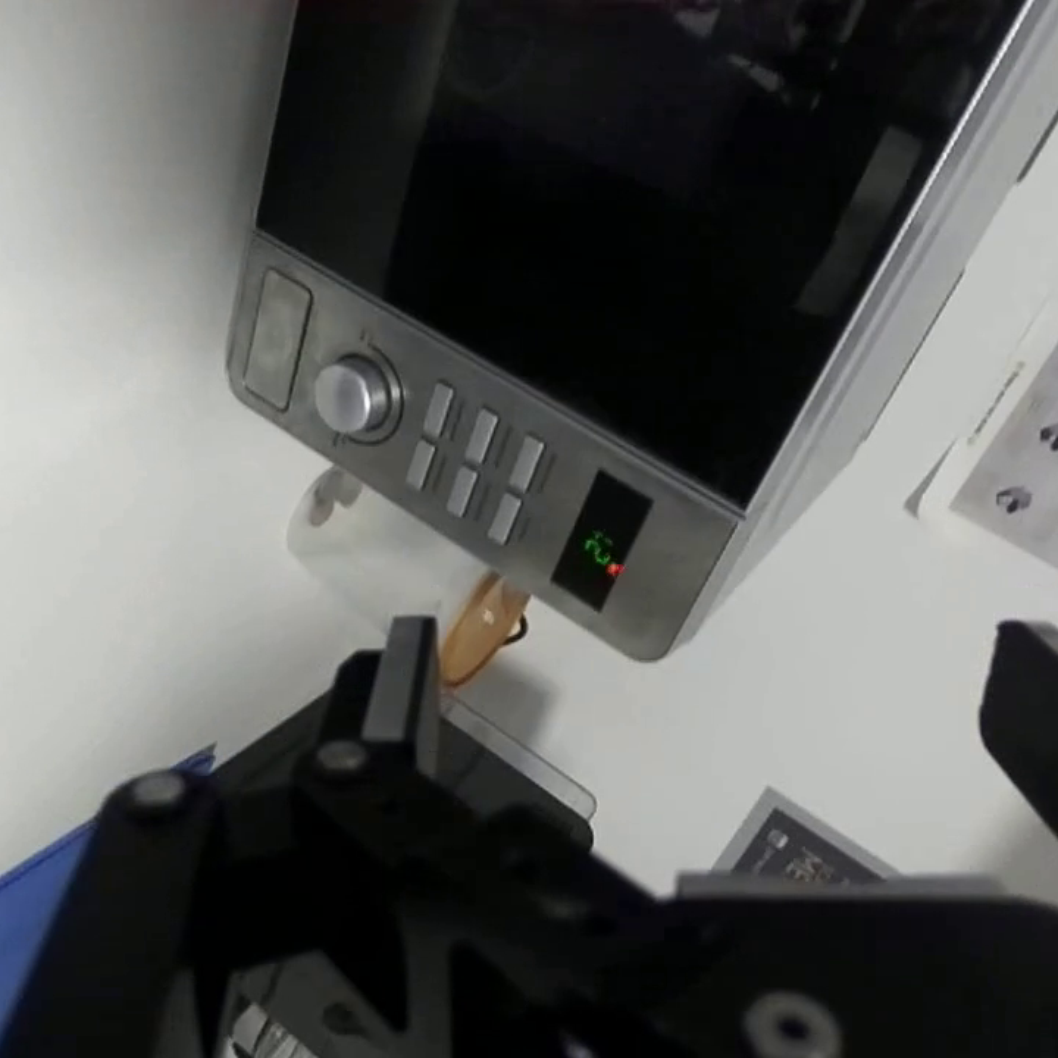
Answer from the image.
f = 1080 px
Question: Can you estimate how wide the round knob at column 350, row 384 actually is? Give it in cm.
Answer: 3.2 centimetres.

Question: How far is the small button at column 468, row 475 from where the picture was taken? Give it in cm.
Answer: 40.5 centimetres.

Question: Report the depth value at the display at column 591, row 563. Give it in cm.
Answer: 38.8 centimetres.

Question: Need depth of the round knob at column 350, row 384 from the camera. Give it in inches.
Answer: 16.2 inches.

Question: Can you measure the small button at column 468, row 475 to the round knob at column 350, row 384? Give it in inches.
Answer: 2.3 inches.

